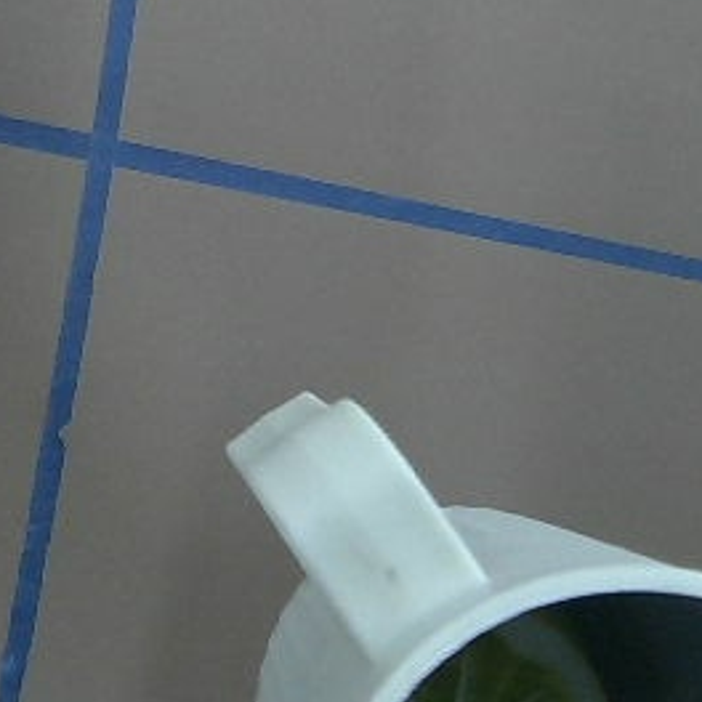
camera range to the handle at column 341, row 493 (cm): 18.7
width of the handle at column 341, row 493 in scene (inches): 0.8
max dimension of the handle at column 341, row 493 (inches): 1.5
